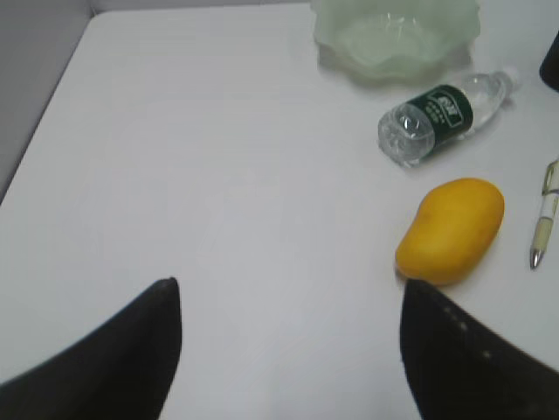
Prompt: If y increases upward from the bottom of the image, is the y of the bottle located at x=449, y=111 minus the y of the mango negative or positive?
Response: positive

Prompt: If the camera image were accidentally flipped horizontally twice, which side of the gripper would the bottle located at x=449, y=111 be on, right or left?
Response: right

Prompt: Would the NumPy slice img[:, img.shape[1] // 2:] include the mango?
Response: yes

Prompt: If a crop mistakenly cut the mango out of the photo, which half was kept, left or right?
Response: left

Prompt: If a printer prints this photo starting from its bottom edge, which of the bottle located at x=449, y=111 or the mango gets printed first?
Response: the mango

